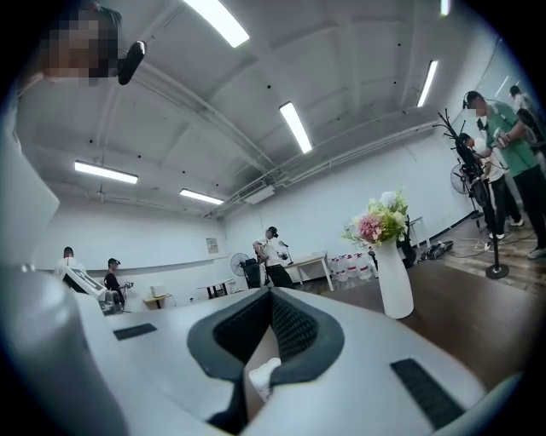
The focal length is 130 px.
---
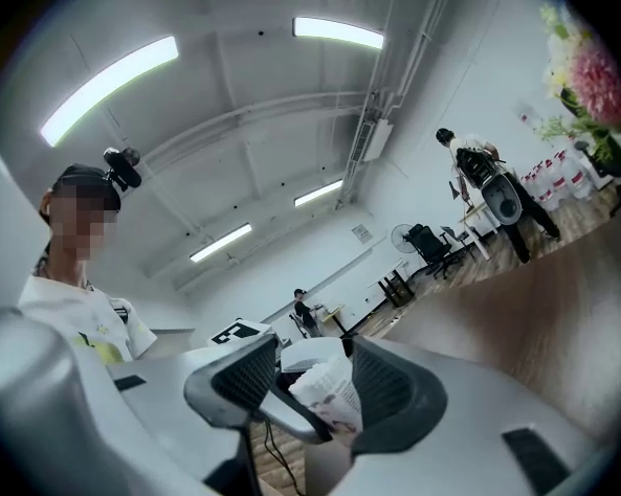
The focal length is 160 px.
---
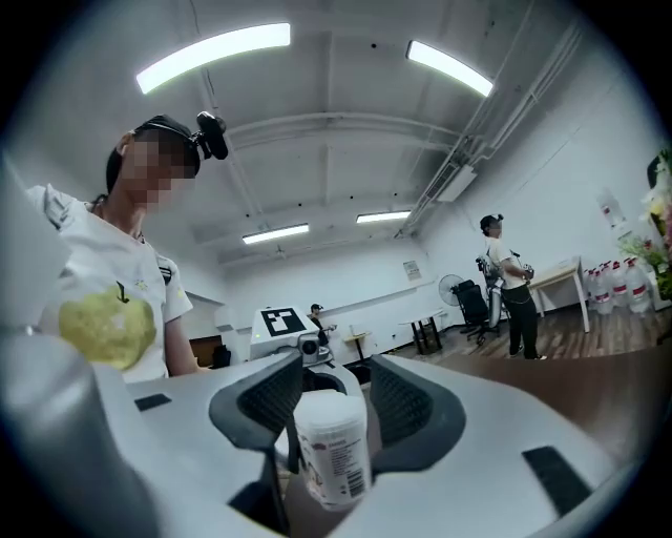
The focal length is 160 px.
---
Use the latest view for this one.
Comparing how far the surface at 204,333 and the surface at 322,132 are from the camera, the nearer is the surface at 322,132.
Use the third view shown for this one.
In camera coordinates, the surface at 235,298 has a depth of 3.6 metres.
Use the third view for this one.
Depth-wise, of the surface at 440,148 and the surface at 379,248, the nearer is the surface at 440,148.
